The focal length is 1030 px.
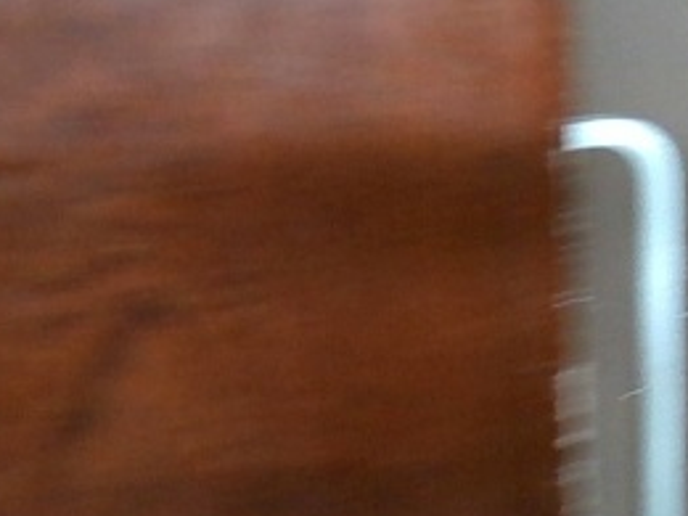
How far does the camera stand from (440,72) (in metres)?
0.227

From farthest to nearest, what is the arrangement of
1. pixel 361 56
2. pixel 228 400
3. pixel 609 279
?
pixel 609 279 > pixel 228 400 > pixel 361 56

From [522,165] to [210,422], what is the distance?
0.317 ft

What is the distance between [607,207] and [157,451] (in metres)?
0.262

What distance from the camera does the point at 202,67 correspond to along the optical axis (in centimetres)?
22.8

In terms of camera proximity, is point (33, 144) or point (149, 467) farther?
point (149, 467)

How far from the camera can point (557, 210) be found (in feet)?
0.770

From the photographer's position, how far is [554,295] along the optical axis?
240 millimetres

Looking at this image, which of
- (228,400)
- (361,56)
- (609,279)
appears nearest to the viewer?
(361,56)

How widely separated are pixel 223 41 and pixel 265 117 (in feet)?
0.062

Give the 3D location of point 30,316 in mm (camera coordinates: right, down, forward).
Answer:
(-74, 14, 243)

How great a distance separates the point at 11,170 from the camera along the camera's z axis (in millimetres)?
234

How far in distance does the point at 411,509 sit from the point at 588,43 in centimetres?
24.5

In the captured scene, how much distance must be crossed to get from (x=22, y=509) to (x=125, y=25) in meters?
0.123

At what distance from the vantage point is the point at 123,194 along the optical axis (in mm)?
235

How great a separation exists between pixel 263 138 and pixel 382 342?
0.055m

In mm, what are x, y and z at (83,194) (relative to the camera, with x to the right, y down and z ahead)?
(-59, -14, 235)

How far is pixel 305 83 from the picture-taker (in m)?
0.228

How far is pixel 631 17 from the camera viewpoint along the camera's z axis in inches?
16.75

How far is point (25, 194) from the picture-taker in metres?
0.235

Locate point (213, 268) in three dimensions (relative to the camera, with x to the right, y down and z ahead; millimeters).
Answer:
(-30, 3, 239)

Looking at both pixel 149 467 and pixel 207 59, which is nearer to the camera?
pixel 207 59
